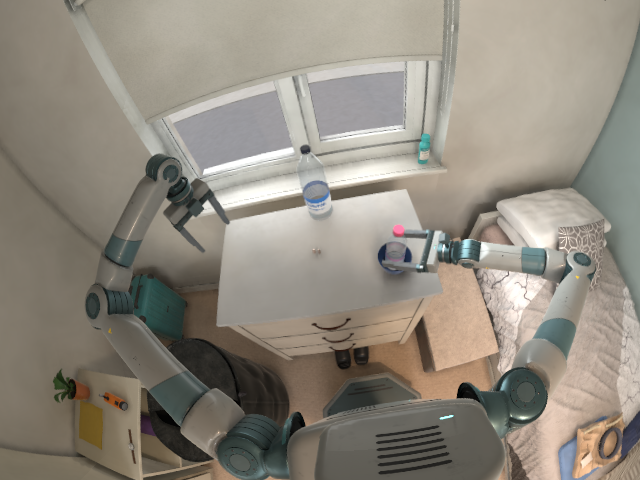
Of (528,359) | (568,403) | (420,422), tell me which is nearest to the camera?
(420,422)

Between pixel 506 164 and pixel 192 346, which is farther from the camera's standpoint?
pixel 506 164

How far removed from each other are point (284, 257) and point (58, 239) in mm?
1482

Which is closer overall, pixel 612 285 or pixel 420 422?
pixel 420 422

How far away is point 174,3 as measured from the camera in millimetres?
552

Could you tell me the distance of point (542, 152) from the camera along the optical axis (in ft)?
3.741

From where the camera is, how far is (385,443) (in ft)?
0.536

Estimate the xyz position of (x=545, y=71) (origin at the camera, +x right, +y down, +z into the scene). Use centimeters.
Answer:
(101.5, -75.8, 73.4)

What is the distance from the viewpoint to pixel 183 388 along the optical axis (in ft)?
1.254

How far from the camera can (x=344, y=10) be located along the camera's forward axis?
2.199ft

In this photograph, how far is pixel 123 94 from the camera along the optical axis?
0.779m

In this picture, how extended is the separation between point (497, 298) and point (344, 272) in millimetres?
928

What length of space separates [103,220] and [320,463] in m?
1.760

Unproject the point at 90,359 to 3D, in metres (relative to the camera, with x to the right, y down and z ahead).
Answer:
(-1.476, 0.769, 1.163)

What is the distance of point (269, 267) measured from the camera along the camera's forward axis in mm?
1009

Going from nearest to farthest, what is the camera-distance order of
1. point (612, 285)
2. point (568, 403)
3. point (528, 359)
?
point (528, 359)
point (568, 403)
point (612, 285)

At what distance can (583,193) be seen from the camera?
4.133ft

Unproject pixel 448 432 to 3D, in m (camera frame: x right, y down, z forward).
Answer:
(0.102, 0.152, 0.158)

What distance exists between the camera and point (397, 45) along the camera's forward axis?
0.783 meters

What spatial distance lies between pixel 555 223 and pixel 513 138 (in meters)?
0.491

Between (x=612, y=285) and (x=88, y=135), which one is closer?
(x=88, y=135)

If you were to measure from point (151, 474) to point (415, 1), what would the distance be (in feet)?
7.614

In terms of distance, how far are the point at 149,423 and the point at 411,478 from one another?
166.8 centimetres
